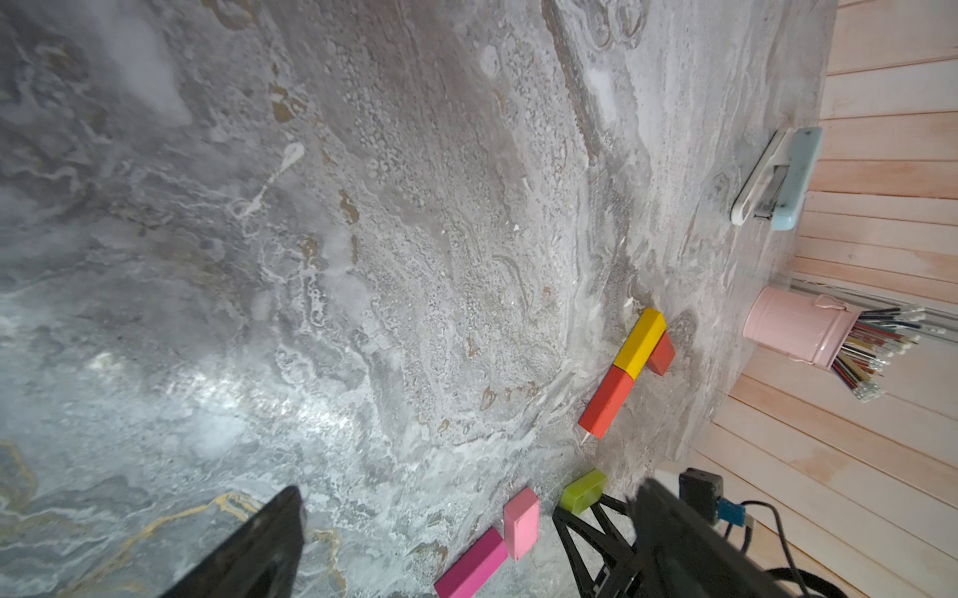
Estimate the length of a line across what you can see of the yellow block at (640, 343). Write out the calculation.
Actual size ≈ 5.8 cm
Opposite edges: (624, 371), (659, 312)
Size in pixels = sqrt((659 - 624)^2 + (371 - 312)^2) = 69 px
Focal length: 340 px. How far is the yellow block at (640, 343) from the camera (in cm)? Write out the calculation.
Distance = focal length * actual size / size in pixels = 340 * 5.8 / 69 = 28.6 cm
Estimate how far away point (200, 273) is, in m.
0.105
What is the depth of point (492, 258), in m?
0.176
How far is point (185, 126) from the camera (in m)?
0.092
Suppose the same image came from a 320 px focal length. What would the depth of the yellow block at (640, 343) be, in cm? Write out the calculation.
Distance = focal length * actual size / size in pixels = 320 * 5.8 / 69 = 26.9 cm
